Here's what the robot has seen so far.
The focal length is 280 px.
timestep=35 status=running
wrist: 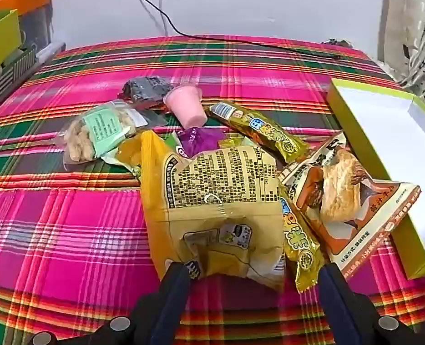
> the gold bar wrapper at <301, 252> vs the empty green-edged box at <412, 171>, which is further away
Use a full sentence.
Depth comparison of the gold bar wrapper at <301, 252> and the empty green-edged box at <412, 171>: the farther is the empty green-edged box.
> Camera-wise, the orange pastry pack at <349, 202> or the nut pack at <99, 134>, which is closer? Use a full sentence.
Of the orange pastry pack at <349, 202> and the nut pack at <99, 134>, the shallower in depth is the orange pastry pack.
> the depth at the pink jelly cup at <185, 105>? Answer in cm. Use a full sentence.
Looking through the camera, the pink jelly cup at <185, 105> is about 29.4 cm away.
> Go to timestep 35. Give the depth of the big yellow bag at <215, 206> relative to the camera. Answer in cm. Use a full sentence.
Along the camera's viewing axis, the big yellow bag at <215, 206> is 14.3 cm out.
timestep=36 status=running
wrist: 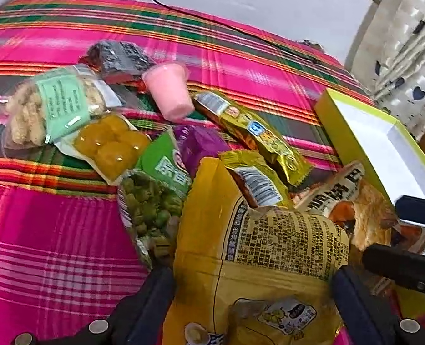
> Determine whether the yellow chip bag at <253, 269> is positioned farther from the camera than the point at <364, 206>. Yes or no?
No.
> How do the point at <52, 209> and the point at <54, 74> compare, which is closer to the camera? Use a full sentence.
Out of the point at <52, 209> and the point at <54, 74>, closest to the camera is the point at <52, 209>.
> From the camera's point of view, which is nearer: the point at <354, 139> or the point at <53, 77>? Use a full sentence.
Between the point at <354, 139> and the point at <53, 77>, the one that comes first in depth is the point at <53, 77>.
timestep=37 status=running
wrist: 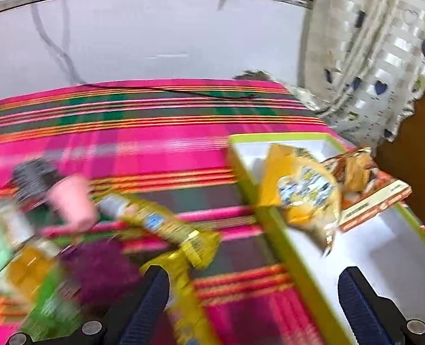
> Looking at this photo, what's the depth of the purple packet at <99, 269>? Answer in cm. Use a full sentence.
The range from the camera to the purple packet at <99, 269> is 17.8 cm.
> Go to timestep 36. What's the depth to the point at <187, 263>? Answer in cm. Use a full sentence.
In camera coordinates, the point at <187, 263> has a depth of 10.7 cm.
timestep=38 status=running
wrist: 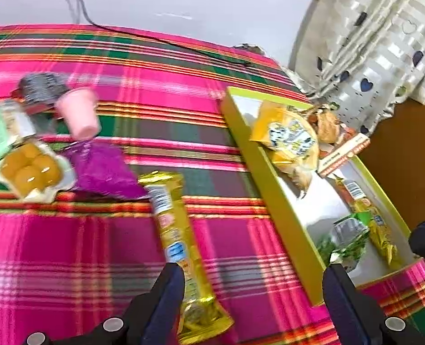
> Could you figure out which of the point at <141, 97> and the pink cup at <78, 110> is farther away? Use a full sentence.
Looking at the point at <141, 97> and the pink cup at <78, 110>, the one further back is the point at <141, 97>.
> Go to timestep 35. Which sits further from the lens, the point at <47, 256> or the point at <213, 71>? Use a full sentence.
Between the point at <213, 71> and the point at <47, 256>, the one lying at greater depth is the point at <213, 71>.
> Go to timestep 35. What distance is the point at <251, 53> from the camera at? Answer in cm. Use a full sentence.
The estimated depth of the point at <251, 53> from the camera is 50.3 cm.
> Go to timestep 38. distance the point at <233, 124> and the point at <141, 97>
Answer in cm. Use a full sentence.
Measured point to point, the point at <233, 124> and the point at <141, 97> are 12.3 cm apart.
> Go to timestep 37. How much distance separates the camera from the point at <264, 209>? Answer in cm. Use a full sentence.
The point at <264, 209> sits 25.2 cm from the camera.
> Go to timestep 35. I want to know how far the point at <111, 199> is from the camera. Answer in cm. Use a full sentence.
From where the picture was taken, the point at <111, 199> is about 23.5 cm away.
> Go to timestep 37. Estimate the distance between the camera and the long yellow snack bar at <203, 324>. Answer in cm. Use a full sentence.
The long yellow snack bar at <203, 324> sits 16.6 cm from the camera.
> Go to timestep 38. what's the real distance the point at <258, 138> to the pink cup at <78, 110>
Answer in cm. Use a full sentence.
Between the point at <258, 138> and the pink cup at <78, 110>, the distance is 17.5 cm.
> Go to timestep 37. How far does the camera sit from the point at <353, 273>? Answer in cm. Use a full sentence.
As far as I can tell, the point at <353, 273> is 9.7 cm from the camera.
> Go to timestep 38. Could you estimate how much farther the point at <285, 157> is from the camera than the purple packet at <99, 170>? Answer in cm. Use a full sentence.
Along the optical axis, the point at <285, 157> is offset behind the purple packet at <99, 170> by 8.6 cm.
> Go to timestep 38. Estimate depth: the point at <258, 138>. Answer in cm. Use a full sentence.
The z-distance from the camera to the point at <258, 138> is 26.1 cm.
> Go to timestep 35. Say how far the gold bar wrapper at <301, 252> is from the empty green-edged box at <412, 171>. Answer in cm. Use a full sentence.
distance from the gold bar wrapper at <301, 252> to the empty green-edged box at <412, 171> is roughly 19.3 cm
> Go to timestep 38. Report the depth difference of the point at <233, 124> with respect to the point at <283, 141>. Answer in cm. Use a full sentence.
Along the optical axis, the point at <233, 124> is offset behind the point at <283, 141> by 4.9 cm.
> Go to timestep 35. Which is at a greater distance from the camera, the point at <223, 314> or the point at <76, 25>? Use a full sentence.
Of the pair the point at <223, 314> and the point at <76, 25>, the one farther out is the point at <76, 25>.
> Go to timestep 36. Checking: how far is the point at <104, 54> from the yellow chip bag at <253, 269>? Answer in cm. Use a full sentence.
A string stretched from the point at <104, 54> to the yellow chip bag at <253, 269> would measure 22.7 cm.
